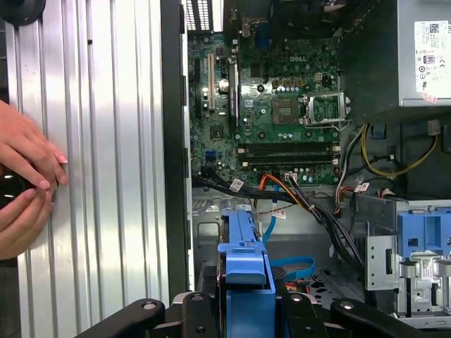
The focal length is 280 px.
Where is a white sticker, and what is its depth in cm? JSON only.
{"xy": [433, 46], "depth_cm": 30.7}
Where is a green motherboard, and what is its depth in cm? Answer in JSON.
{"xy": [261, 139], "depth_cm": 44.8}
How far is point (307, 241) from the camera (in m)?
0.47
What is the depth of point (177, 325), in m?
0.10
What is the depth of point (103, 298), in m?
0.47
